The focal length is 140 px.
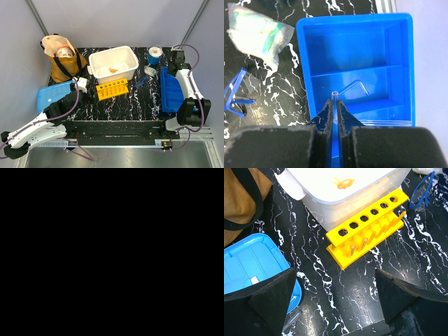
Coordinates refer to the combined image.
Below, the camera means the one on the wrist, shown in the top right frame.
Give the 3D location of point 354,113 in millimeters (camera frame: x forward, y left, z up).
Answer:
(285, -35, -57)

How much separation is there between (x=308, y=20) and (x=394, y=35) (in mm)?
176

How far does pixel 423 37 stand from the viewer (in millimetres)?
294

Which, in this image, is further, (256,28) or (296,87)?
(296,87)

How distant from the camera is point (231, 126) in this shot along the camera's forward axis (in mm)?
285

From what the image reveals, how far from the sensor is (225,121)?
0.926 ft

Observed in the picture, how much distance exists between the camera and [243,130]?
34 mm

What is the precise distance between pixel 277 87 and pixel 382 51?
0.826 ft

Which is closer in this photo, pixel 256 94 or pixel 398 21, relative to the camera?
pixel 398 21

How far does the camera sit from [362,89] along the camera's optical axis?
325 millimetres

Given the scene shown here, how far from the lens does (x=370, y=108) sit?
294 mm

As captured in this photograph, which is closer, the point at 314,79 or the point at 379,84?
the point at 314,79

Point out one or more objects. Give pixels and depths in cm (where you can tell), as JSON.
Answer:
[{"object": "blue tray", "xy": [353, 16], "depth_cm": 22.0}, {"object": "thin clear tube", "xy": [335, 95]}]

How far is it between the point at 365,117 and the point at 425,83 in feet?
0.54

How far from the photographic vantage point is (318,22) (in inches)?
8.31

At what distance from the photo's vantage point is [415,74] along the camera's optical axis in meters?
0.35

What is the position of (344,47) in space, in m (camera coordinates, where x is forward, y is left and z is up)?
(0.304, -0.016, 0.085)

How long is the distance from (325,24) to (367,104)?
0.19 meters
